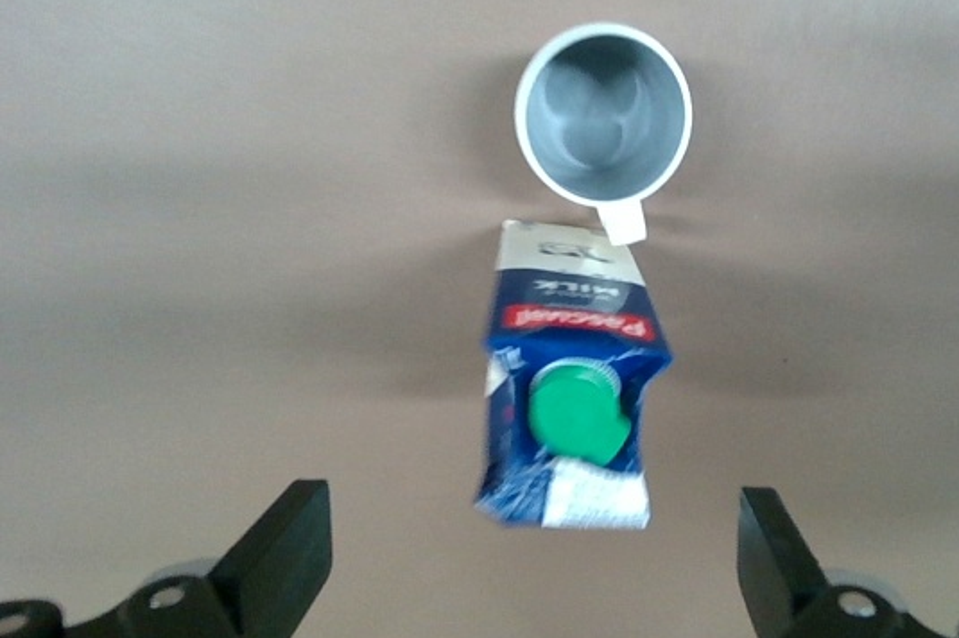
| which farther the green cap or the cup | the cup |
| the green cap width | 1.3 inches |
